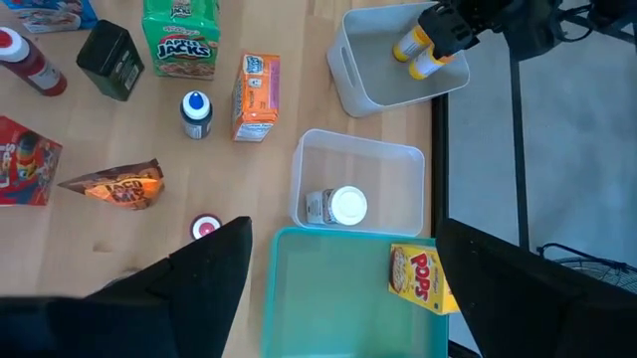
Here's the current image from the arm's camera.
the surface at (23, 131) depth value - 0.30 m
depth of the surface at (76, 164) - 0.38 m
depth to the surface at (242, 320) - 0.42 m
